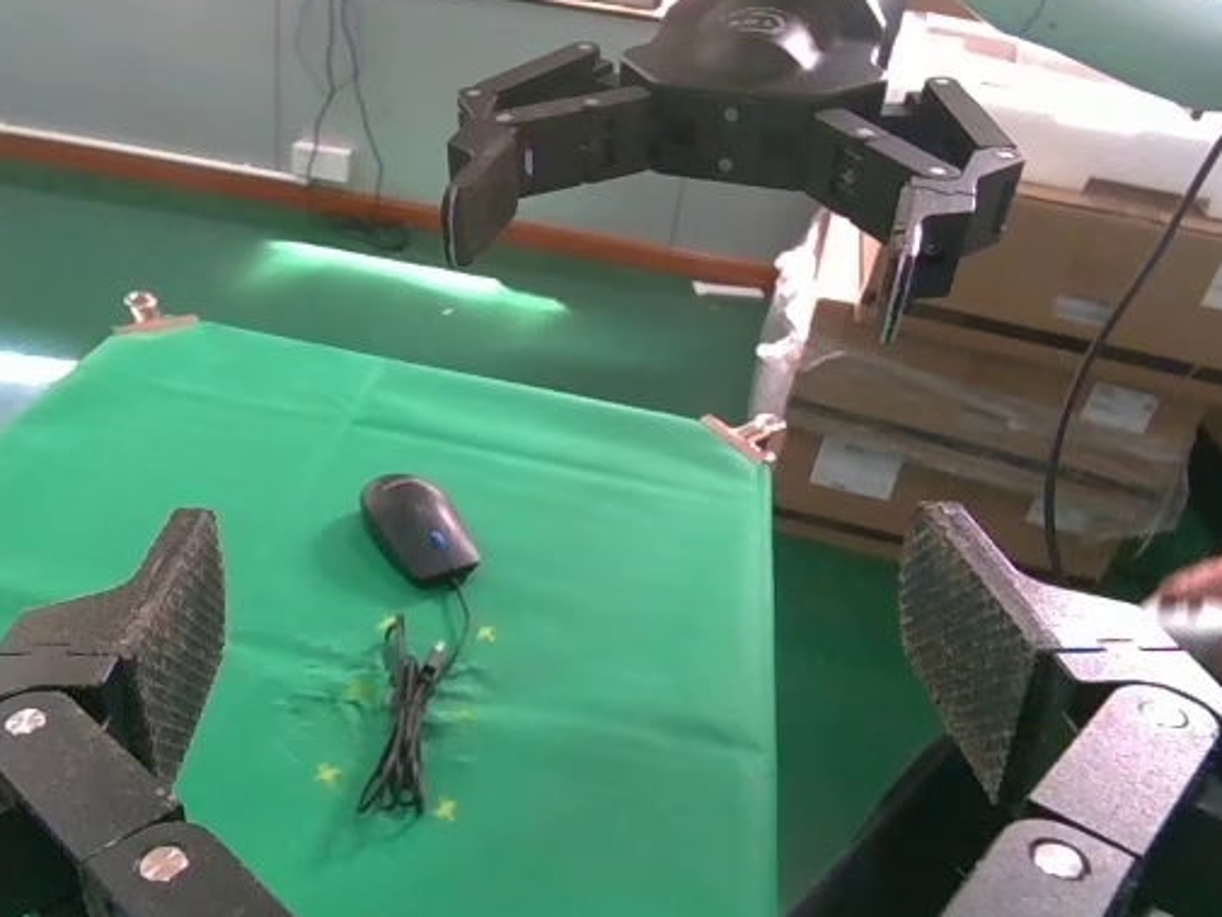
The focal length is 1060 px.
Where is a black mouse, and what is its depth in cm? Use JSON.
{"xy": [419, 528], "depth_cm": 72.8}
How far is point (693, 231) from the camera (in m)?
3.023
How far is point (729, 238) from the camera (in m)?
3.010
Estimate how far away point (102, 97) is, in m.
3.115
